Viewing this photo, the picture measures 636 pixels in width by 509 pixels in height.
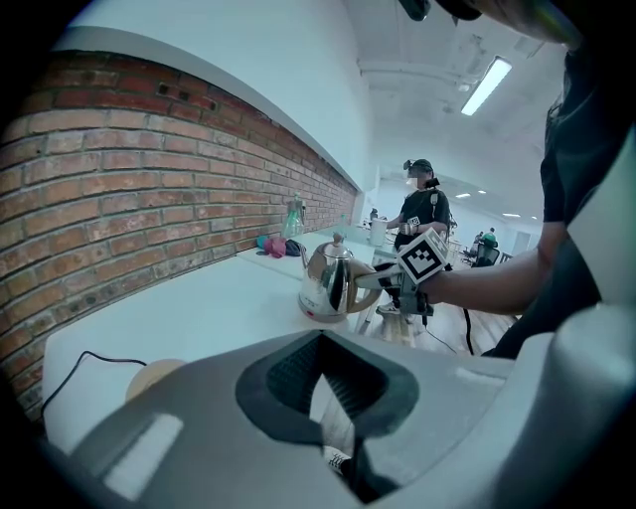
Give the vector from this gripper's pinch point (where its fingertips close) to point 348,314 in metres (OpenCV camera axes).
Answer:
(0.066, 0.116, 0.301)

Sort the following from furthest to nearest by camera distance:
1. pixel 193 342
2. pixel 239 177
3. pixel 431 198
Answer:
pixel 431 198 → pixel 239 177 → pixel 193 342

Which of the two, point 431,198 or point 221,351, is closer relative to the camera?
point 221,351

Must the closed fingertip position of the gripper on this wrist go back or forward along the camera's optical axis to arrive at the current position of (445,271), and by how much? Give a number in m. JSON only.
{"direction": "forward", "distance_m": 0.129}

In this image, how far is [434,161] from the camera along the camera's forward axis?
2.68 m

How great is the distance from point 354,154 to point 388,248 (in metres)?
1.30

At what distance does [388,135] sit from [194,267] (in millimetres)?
4097

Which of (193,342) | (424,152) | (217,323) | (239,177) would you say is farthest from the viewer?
(424,152)

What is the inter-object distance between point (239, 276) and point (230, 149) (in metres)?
0.53

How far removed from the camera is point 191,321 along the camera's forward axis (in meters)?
0.28

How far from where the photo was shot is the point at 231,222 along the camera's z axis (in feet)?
2.01

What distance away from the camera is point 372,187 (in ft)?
10.27

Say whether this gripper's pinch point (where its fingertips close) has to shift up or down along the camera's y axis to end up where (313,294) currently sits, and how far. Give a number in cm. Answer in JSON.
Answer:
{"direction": "down", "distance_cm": 4.6}

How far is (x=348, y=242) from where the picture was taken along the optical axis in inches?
48.31

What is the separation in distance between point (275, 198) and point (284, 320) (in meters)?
0.74

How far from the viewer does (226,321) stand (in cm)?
31.4

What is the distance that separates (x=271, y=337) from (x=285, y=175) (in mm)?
916

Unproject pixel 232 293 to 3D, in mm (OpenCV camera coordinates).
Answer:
(-279, 117, 415)

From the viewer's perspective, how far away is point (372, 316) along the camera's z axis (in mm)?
1563

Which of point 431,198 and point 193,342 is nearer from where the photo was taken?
point 193,342

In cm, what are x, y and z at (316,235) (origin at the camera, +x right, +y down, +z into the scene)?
(-5.1, -18.0, 128.1)

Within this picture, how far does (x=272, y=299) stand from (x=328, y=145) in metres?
1.16

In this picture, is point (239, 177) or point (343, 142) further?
point (343, 142)

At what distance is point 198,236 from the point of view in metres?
0.48

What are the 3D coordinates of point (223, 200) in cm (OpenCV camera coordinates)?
(-41.8, -23.5, 54.3)

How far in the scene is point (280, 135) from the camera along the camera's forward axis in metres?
0.71

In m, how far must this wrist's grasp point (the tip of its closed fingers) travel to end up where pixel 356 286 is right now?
0.28
